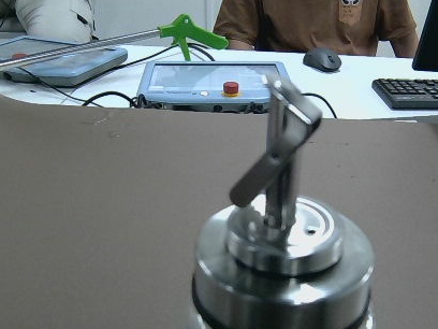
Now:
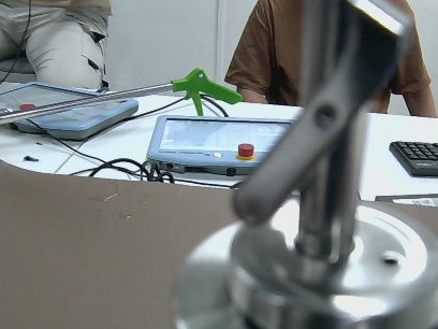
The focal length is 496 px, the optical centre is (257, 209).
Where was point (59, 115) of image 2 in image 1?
[50, 63]
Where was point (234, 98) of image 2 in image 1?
[221, 43]
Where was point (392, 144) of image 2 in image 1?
[374, 81]
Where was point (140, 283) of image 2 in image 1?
[128, 185]
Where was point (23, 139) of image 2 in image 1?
[16, 87]
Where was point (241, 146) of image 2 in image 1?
[226, 84]
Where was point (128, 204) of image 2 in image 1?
[117, 127]
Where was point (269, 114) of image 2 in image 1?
[256, 58]
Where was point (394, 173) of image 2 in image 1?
[375, 107]
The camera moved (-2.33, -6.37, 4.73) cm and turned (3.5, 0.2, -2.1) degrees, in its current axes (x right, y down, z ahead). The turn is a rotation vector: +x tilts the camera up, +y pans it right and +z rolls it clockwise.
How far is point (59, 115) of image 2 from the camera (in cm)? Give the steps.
Same point in image 1: (50, 63)
Lens distortion: small
Without the rotation = (50, 63) rotated by (-3.5, -0.2, 2.1) degrees = (56, 88)
Parallax in y = 88 − 115 = -27 px
Pixels from centre = 88 − 209 = -121 px
Depth = (focal length × move down − pixels from centre × move ahead) / parallax = (496 × (-6.37) − (-121) × 4.73) / (-27) = (-3159.52 − (-572.33)) / (-27) = -2587.19 / (-27) = 95.8 cm
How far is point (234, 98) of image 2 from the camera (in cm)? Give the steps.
Same point in image 1: (221, 43)
Lens distortion: small
Without the rotation = (221, 43) rotated by (-3.5, -0.2, 2.1) degrees = (225, 75)
Parallax in y = 75 − 98 = -23 px
Pixels from centre = 75 − 209 = -134 px
Depth = (focal length × move down − pixels from centre × move ahead) / parallax = (496 × (-6.37) − (-134) × 4.73) / (-23) = (-3159.52 − (-633.82)) / (-23) = -2525.7 / (-23) = 109.8 cm
